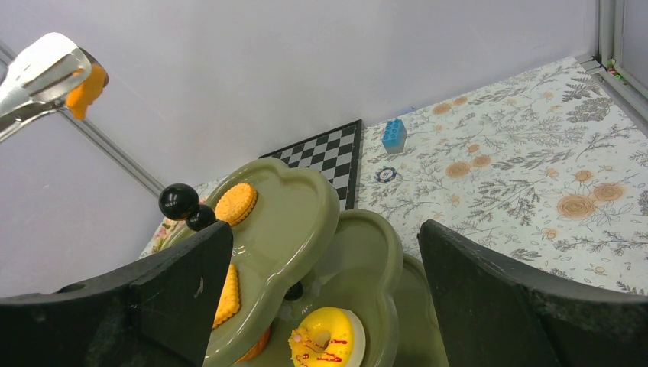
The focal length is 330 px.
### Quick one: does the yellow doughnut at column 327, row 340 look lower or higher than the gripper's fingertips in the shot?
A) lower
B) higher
A)

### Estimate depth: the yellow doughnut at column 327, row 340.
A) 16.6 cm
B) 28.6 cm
B)

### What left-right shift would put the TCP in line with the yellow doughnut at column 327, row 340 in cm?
right 0.1 cm

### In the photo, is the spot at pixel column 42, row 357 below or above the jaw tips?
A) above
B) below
B)

